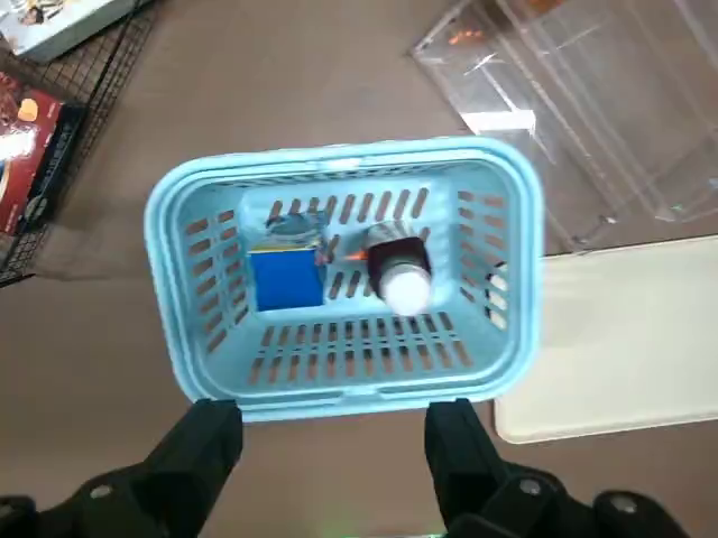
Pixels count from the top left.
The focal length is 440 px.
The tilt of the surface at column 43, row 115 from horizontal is 2 deg.
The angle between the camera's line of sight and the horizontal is 76 deg.
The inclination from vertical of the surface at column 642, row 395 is 90 deg.
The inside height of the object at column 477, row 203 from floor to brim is 17.9 centimeters.
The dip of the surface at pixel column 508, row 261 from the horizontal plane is 85 deg.
